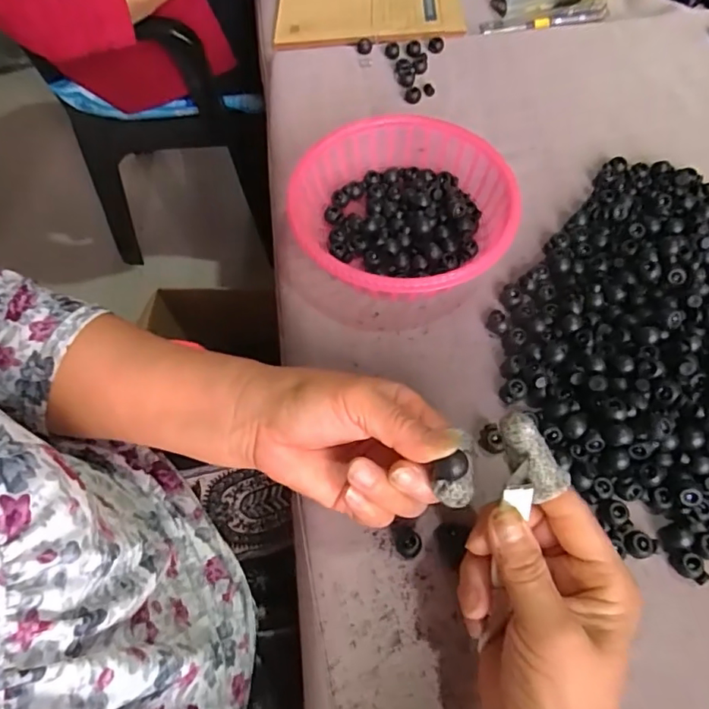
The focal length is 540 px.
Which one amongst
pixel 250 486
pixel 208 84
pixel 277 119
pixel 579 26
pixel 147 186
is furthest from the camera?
pixel 147 186

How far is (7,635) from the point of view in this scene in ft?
0.66

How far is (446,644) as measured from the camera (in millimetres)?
309

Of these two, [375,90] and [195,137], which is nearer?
[375,90]

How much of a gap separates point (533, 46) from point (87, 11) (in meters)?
0.53

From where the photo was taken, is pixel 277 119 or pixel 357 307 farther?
pixel 277 119

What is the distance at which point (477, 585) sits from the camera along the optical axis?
26.2cm

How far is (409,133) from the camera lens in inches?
17.76

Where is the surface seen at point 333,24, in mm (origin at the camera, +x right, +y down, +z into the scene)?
(-23, -368, 600)

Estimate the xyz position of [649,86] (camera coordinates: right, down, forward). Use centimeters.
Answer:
(29.2, -26.6, 53.1)

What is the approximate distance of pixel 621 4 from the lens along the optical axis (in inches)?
24.93

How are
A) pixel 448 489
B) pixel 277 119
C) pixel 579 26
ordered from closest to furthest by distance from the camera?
pixel 448 489, pixel 277 119, pixel 579 26

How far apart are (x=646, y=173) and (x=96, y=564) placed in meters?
0.50

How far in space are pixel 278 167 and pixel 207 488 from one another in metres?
0.29

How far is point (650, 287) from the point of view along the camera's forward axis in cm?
38.8

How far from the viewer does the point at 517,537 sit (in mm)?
245

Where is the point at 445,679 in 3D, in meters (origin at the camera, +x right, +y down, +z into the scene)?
(0.051, 0.183, 0.302)

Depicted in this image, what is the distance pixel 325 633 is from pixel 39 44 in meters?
0.73

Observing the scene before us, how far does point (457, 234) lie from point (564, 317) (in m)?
0.11

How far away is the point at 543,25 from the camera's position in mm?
609

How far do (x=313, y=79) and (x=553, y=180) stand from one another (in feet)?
0.88

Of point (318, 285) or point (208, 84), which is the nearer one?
point (318, 285)

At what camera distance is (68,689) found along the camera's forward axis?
0.22 meters
